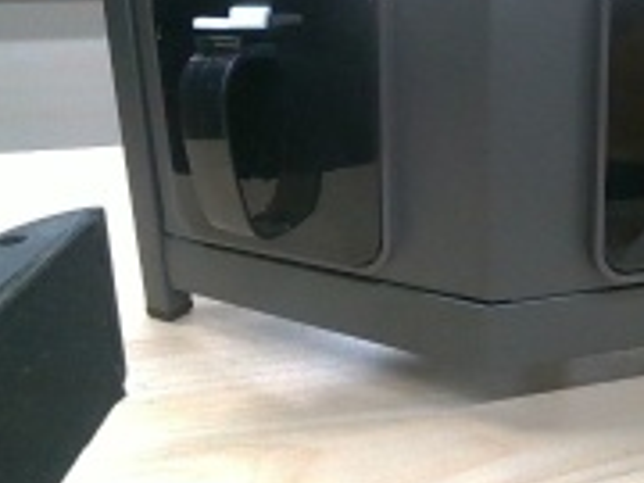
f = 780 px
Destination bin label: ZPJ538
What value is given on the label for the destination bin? The destination bin label is ZPJ538.
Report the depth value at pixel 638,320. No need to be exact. That's 212 millimetres.
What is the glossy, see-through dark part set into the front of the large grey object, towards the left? A transparent window panel
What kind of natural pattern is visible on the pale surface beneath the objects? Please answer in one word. Woodgrain
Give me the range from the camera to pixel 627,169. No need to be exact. That's 198 millimetres.
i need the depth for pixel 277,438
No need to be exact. The depth is 215 millimetres.
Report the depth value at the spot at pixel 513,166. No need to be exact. Depth: 193 millimetres.
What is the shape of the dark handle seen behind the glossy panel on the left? A curved loop
